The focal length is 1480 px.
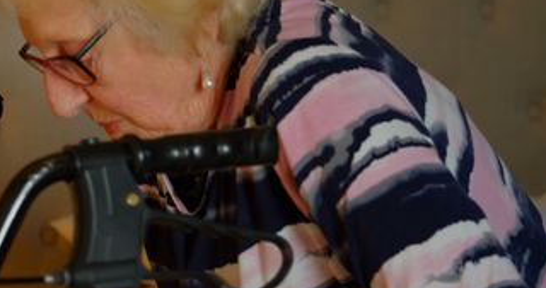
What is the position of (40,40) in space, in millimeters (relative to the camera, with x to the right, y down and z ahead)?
(-199, -89, 1256)

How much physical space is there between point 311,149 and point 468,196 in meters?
0.13

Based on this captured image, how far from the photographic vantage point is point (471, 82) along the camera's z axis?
2682 mm

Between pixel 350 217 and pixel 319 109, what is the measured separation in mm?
91

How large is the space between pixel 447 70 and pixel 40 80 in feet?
2.52

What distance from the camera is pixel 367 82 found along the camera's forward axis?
1167mm

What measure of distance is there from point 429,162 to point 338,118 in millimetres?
77

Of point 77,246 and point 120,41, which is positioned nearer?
point 77,246

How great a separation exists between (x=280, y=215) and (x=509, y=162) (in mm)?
1597

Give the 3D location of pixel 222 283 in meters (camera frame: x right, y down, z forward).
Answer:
(-0.03, 0.10, 1.02)

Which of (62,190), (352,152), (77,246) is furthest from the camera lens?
(62,190)

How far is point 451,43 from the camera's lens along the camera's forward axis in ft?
8.70

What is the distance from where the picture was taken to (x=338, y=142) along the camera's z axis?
3.75 feet

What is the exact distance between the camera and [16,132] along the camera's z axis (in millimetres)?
2262

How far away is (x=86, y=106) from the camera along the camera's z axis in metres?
1.34

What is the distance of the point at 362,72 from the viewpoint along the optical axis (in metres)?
1.17

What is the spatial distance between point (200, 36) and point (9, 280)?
40 cm

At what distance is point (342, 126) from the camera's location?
45.1 inches

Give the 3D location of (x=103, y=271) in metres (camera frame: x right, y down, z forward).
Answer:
(-0.11, 0.08, 0.95)

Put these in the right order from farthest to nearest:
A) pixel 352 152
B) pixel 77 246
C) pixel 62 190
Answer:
pixel 62 190 > pixel 352 152 > pixel 77 246

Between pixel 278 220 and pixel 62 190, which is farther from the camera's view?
pixel 62 190

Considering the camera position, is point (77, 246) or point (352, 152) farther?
point (352, 152)

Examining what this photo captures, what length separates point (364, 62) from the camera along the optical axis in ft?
3.90
